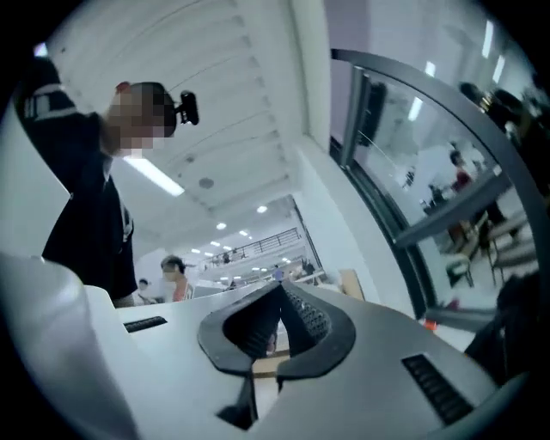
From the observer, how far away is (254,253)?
451.1 cm

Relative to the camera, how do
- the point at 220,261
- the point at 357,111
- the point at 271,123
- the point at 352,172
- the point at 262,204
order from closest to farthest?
1. the point at 357,111
2. the point at 352,172
3. the point at 271,123
4. the point at 262,204
5. the point at 220,261

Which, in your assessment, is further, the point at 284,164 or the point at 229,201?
the point at 229,201

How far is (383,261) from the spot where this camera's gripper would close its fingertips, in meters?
1.080

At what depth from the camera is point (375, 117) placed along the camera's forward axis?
0.581m

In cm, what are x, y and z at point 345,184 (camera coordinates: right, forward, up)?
(60.3, 109.9, 32.0)

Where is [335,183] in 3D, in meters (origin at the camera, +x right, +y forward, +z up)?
(0.511, 1.124, 0.330)

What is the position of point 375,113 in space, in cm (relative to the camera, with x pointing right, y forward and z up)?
(58.6, 55.7, 65.7)

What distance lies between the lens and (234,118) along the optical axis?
132.4 centimetres

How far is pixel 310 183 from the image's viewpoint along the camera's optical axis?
5.076 feet

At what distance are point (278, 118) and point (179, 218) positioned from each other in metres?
2.838

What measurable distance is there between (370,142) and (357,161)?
1.024 feet

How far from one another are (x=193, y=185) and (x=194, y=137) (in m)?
0.891

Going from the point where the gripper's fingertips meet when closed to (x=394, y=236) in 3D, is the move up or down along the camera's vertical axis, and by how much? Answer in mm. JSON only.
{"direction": "down", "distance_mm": 82}

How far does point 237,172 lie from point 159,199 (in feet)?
5.208

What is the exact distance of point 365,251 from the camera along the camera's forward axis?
0.861 meters

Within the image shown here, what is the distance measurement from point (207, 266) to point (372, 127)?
5148 millimetres

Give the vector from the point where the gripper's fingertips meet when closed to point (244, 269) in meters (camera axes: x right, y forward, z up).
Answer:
(-1.244, 4.189, -1.712)

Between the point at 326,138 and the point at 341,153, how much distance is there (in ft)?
0.734

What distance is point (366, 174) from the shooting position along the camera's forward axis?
1030mm

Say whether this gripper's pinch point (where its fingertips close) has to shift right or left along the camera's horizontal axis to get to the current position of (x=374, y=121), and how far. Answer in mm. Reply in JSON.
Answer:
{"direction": "right", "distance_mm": 616}

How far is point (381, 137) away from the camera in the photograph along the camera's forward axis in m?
0.623

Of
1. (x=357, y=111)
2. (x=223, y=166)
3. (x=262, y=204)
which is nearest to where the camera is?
(x=357, y=111)

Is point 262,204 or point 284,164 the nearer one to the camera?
point 284,164

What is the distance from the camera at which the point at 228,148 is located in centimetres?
166.7

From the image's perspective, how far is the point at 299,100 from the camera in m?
1.096

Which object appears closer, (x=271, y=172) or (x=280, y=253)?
(x=271, y=172)
